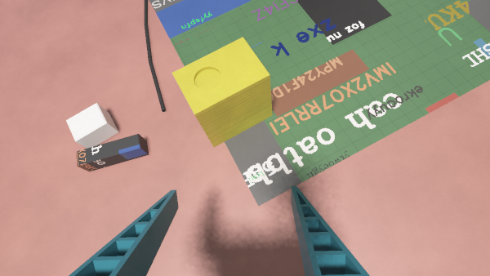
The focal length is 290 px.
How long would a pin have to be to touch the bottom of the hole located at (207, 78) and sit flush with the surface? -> 0.003m
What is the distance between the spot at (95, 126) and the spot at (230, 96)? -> 0.142m
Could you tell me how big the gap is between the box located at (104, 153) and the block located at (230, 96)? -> 0.055m
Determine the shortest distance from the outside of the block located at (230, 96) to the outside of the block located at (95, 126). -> 0.079m
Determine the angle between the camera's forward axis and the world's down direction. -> 24°
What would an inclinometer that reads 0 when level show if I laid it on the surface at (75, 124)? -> 0°
